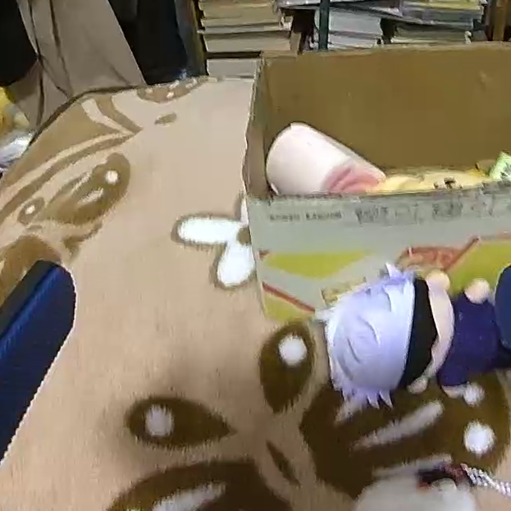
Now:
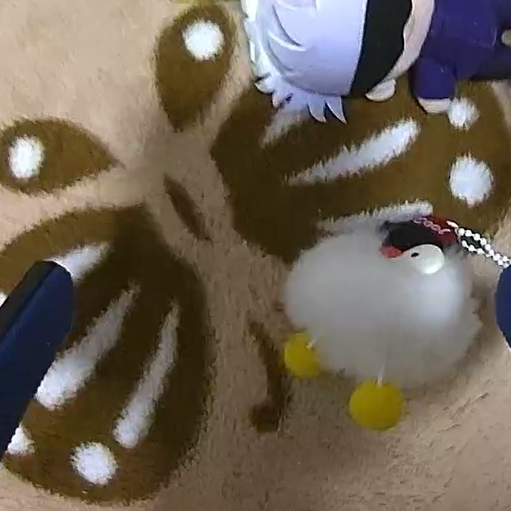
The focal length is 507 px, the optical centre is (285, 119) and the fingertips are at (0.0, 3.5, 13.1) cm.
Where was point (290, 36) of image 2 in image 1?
[358, 357]
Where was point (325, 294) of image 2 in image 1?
out of view
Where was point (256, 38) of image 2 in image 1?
[333, 357]
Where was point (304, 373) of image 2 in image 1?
out of view
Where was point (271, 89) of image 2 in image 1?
[341, 387]
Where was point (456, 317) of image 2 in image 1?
out of view
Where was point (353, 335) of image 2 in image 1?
out of view
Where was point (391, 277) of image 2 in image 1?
[425, 501]
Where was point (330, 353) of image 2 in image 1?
out of view
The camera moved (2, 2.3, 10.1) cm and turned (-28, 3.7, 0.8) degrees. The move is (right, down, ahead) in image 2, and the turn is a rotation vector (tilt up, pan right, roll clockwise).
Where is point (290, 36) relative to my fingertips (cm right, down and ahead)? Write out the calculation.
Same point in image 1: (358, 357)
Lens distortion: too large to triangulate
Depth ≈ 16.7 cm
Right of the camera = (x - centre x) · depth / focal length = (290 - 285) · 16.7 / 507 = 0.2 cm
Down from the camera = (y - centre y) · depth / focal length = (36 - 119) · 16.7 / 507 = -2.7 cm
From the fingertips = (right, down, depth) - fingertips = (0.2, -2.7, 16.7) - (0.0, 3.5, 13.1) = (0.2, -6.2, 3.6) cm
If I closed now, would that point be between the fingertips? no
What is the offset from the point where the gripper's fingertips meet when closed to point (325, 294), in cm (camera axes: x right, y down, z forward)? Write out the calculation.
Same point in image 1: out of view, so can't triangulate
Depth ≈ 14.1 cm
Right of the camera ≈ 1.2 cm
Down from the camera ≈ 5.1 cm
From the fingertips = (right, down, depth) - fingertips = (1.2, 5.1, 14.1) - (0.0, 3.5, 13.1) = (1.2, 1.6, 1.0) cm
If I closed now, would that point be between the fingertips? maybe
